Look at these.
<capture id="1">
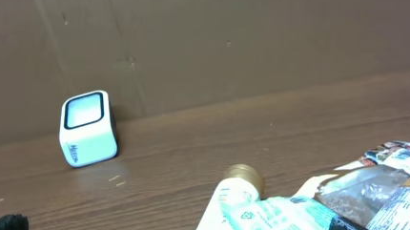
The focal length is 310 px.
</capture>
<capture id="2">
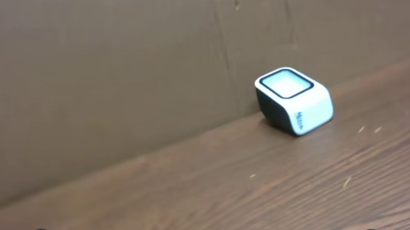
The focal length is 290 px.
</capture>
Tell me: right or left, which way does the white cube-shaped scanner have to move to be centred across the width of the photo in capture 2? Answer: left
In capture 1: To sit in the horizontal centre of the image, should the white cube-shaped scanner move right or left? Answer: right
